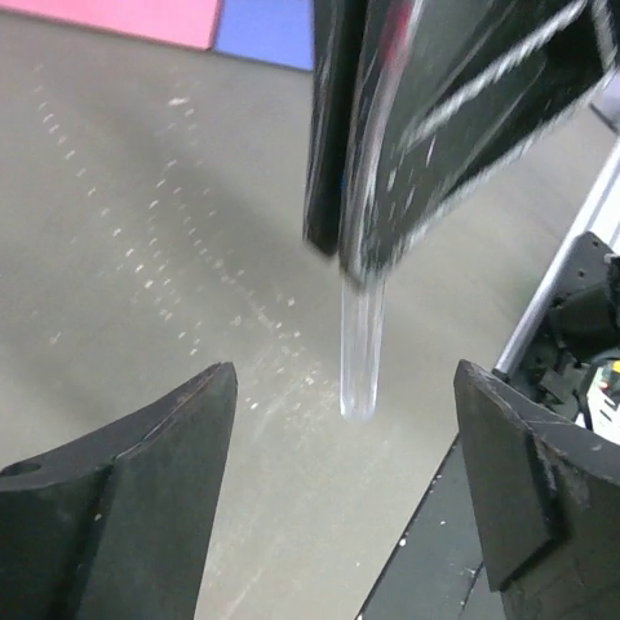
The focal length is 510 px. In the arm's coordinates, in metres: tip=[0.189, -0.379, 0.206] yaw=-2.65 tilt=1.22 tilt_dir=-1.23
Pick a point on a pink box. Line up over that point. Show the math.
Pink box: pixel (180, 22)
Going straight down, the gripper lands at: (235, 429)
Offset right in the picture: about -0.064 m
Offset up in the picture: about 0.267 m
Picture right, in the arm's axes = (cos(yaw), sin(yaw)) = (cos(-2.65), sin(-2.65)) = (-0.882, -0.472)
Picture up, in the arm's axes = (-sin(yaw), cos(yaw)) = (0.472, -0.882)
Move = offset right * picture right + offset up * picture up = -0.064 * (-0.882, -0.472) + 0.267 * (0.472, -0.882) = (0.182, -0.205) m
Target = tip + move = (0.189, -0.379) + (0.182, -0.205) = (0.371, -0.584) m
Length of the move = sqrt(0.182^2 + (-0.205)^2) = 0.274 m
Lined up before the move (within 0.02 m)? 0.274 >= 0.02, so no
